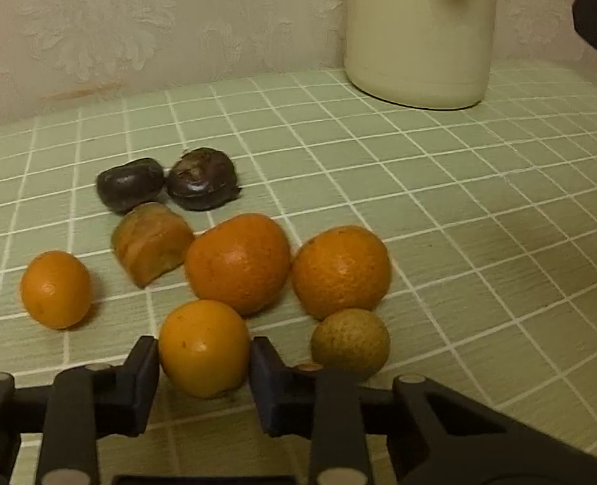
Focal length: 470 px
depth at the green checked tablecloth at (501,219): 0.249 metres
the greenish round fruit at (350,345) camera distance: 0.156 metres
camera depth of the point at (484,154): 0.308 metres
